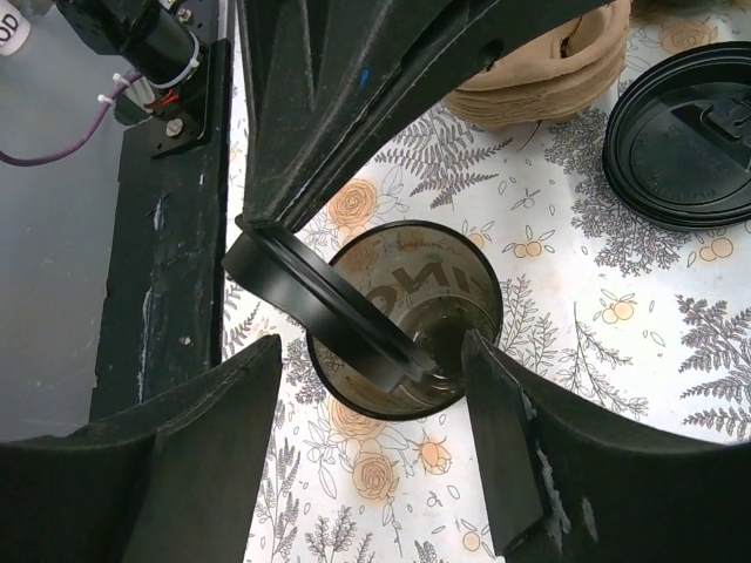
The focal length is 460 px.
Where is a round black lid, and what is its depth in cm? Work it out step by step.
Position in the image: (676, 151)
Endpoints: (677, 55), (677, 229)
Apparent span = 229 - 55 = 174 px
True span ~ 9.3 cm
Distance = focal length * true span / apparent span = 460 * 9.3 / 174 = 24.6 cm
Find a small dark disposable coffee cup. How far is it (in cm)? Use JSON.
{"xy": [418, 270], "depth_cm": 24.1}
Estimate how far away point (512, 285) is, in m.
0.279
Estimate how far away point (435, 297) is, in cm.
26.7
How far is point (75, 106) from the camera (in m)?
0.536
